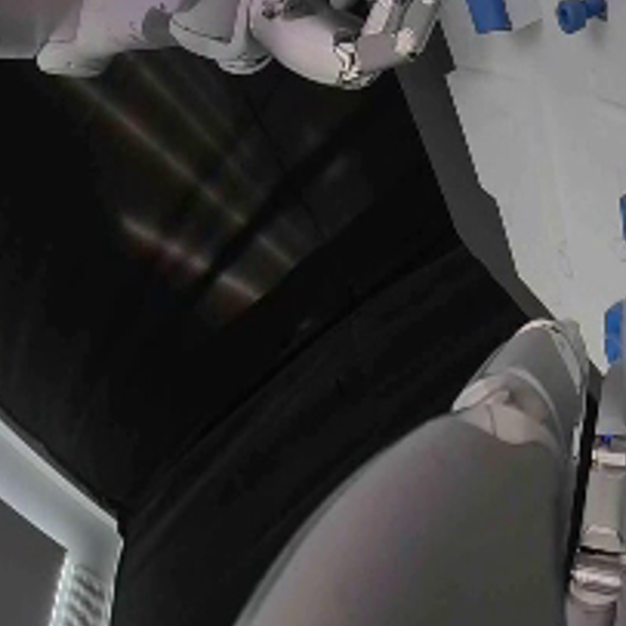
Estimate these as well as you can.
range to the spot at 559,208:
27.4cm.
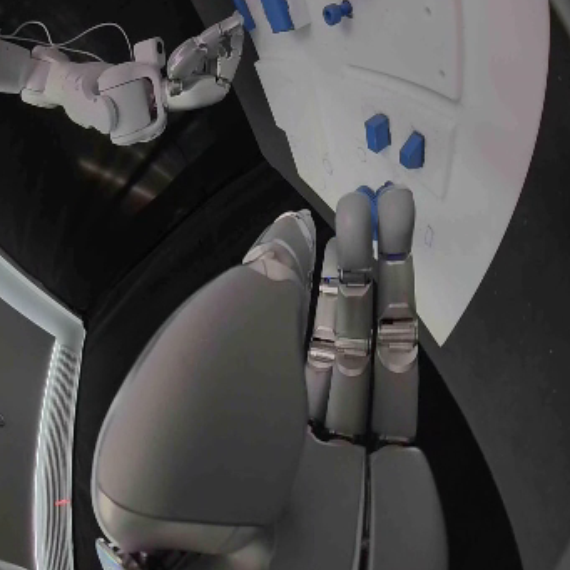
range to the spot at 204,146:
89.3cm.
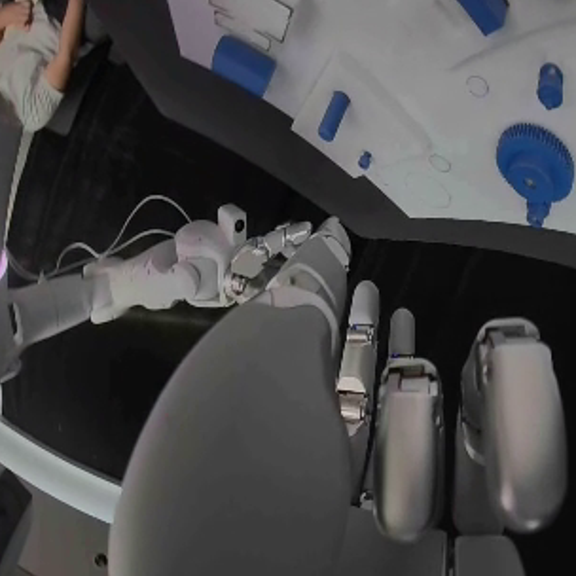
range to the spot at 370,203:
42.9cm.
